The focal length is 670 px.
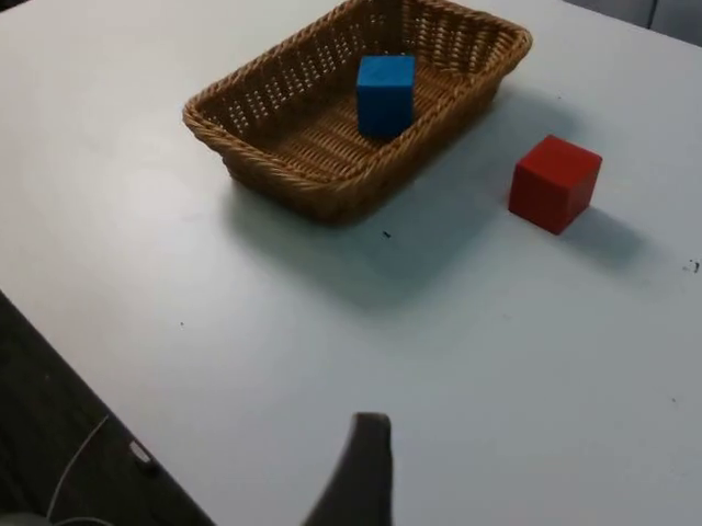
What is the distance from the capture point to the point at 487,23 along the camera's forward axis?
646 mm

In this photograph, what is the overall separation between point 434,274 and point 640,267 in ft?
0.512

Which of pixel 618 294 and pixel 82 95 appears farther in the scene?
pixel 82 95

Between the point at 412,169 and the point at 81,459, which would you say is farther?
the point at 81,459

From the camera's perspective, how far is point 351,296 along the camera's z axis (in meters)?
0.515

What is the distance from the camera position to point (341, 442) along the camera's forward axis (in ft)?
1.425

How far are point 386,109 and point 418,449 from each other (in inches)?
12.48

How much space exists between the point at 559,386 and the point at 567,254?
0.408ft

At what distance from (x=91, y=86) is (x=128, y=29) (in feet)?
0.405

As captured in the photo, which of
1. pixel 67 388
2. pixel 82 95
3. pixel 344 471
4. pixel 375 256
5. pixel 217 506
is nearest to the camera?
pixel 344 471

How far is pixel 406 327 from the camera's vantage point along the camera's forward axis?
1.615ft

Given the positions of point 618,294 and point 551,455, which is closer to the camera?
point 551,455

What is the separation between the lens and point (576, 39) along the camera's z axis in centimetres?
73.8

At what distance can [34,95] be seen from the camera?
0.730 metres

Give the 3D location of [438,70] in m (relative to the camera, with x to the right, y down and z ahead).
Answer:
(0.092, -0.221, 0.700)

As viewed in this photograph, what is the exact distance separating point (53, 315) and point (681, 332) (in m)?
0.465

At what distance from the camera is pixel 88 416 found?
1.324 metres

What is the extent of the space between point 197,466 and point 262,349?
9.6cm

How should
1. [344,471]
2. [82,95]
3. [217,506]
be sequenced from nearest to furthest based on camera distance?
[344,471] → [217,506] → [82,95]

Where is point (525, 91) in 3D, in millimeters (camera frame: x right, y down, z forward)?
(178, -193, 680)

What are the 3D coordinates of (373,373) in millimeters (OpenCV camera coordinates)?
(16, 64, 468)

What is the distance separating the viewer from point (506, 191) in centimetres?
58.4

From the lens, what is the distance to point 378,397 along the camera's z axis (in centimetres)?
45.5
